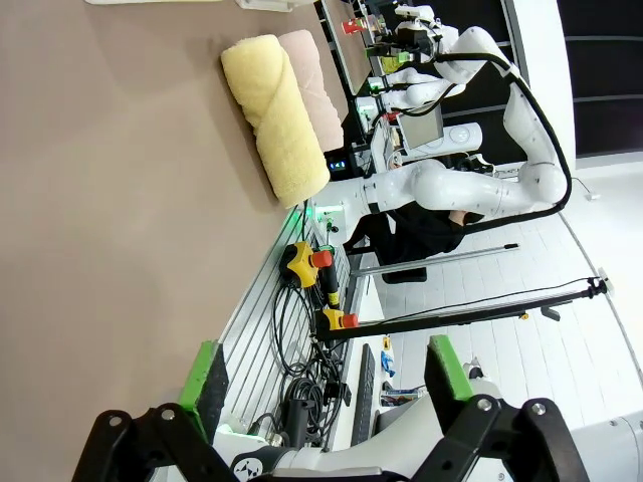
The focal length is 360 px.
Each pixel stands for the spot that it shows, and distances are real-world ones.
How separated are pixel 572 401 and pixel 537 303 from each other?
1675 millimetres

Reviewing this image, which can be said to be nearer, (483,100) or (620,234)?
(620,234)

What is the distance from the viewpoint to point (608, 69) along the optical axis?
299.0cm

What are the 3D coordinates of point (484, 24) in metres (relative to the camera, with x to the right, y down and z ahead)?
(1.982, -2.675, 3.483)

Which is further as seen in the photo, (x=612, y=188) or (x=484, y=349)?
(x=612, y=188)

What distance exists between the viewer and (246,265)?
0.398 meters

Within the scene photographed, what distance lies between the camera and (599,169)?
3.402 metres

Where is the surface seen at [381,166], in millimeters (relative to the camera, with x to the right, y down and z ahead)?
(422, -557, 2447)

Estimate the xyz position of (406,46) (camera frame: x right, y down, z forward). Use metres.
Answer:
(0.206, -0.478, 0.762)

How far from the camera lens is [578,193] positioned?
3264mm

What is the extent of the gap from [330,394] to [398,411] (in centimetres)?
44.3

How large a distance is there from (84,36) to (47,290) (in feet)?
0.635

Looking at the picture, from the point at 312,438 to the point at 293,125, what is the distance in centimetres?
64.4

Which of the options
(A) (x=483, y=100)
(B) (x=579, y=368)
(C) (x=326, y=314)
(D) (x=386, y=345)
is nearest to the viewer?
(C) (x=326, y=314)

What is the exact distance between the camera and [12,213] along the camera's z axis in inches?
6.12

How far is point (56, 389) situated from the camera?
16.4cm

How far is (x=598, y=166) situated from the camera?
345.9 centimetres

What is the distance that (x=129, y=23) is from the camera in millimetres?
252

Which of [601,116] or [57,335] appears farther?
[601,116]

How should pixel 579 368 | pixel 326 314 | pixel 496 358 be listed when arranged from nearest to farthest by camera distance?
1. pixel 326 314
2. pixel 579 368
3. pixel 496 358

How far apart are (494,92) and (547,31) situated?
3.737 feet

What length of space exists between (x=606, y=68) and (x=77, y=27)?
499.8cm

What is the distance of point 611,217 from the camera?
8.924 feet
